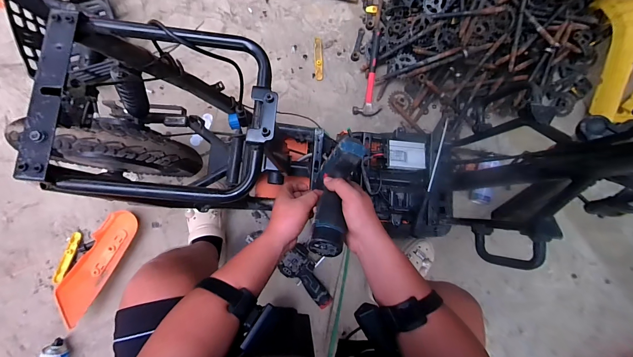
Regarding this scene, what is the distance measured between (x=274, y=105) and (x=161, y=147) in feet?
1.36

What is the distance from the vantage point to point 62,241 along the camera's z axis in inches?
37.95

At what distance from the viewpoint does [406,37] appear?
1.08m

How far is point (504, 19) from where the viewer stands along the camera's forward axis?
1.05 m

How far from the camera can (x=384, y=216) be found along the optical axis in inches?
30.23

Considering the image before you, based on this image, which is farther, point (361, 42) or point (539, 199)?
point (361, 42)

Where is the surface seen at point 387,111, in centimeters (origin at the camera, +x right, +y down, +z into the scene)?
(27.8, -26.2, 114.2)

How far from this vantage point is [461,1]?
1.07 m

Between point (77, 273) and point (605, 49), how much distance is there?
2.42 metres

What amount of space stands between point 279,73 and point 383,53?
1.311 ft

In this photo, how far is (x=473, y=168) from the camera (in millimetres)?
1207

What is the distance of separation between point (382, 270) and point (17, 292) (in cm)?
118.6

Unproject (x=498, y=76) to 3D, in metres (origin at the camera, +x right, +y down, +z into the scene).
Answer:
(0.718, -0.400, 1.154)

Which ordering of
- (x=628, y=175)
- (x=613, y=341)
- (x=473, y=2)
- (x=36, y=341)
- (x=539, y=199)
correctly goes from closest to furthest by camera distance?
(x=628, y=175)
(x=539, y=199)
(x=36, y=341)
(x=473, y=2)
(x=613, y=341)

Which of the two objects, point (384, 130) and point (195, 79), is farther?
point (384, 130)

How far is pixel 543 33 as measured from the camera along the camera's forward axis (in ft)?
3.48

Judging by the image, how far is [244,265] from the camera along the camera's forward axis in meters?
0.44

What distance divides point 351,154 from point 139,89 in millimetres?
458

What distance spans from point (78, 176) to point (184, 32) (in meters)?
0.23

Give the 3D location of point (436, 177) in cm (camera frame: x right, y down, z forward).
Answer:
(32.3, -0.2, 78.6)

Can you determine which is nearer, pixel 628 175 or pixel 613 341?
pixel 628 175

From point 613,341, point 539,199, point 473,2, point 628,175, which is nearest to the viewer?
point 628,175

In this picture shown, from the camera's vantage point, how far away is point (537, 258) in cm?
52.2
